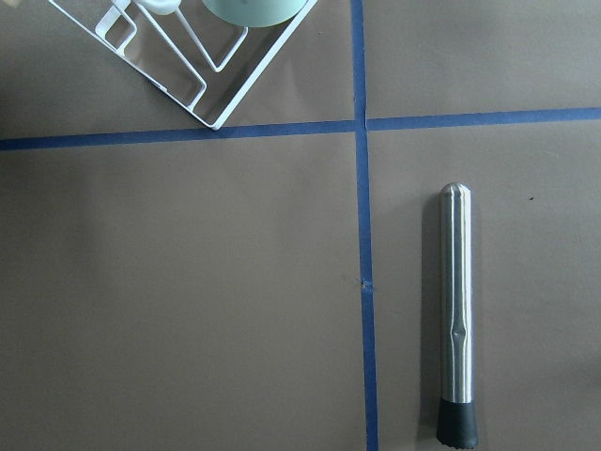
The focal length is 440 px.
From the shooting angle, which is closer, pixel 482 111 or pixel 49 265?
pixel 482 111

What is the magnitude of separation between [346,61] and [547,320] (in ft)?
0.886

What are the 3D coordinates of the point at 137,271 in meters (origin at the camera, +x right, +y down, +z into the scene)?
(-0.141, 0.037, 0.378)

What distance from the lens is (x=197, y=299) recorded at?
1.231ft

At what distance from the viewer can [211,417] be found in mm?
377

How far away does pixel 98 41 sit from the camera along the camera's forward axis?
0.375m

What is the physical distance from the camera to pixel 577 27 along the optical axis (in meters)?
0.350

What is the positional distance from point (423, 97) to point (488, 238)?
0.128 meters

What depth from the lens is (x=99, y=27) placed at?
0.369 metres

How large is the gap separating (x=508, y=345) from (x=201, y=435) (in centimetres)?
27.1

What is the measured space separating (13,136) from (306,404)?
1.131 feet

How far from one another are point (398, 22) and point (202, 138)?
0.189 m

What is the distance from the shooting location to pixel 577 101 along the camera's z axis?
1.153 feet

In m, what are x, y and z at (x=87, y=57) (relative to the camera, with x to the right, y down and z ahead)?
(-0.184, -0.147, 0.376)

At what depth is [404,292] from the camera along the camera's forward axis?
36.4cm

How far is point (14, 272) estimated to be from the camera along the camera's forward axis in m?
0.384

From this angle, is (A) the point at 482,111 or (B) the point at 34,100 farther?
(B) the point at 34,100

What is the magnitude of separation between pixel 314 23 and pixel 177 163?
164 mm

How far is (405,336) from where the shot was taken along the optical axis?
14.37 inches

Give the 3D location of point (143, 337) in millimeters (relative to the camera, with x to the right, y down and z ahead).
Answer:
(-137, 95, 379)
